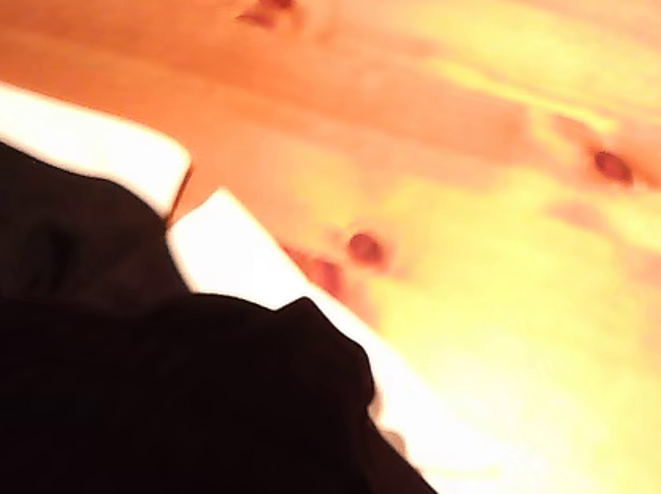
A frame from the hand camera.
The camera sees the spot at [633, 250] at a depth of 11.8 in.
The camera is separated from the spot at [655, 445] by 10.7 in.
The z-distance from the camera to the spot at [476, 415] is 11.0 in.
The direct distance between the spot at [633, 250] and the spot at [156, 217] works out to 7.8 in.
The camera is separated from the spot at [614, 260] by 11.8 in.
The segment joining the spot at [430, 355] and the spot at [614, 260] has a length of 3.4 in.
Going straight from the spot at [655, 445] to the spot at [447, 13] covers 8.2 in.
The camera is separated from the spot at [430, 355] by 11.3 in.
